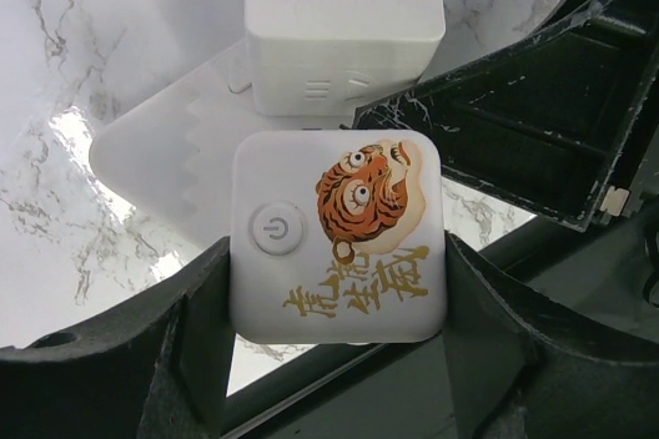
From the image, the width of the white socket block located at (336, 235) is estimated at 2.2 inches.
The white socket block located at (336, 235) has a depth from the camera of 5.0 inches.
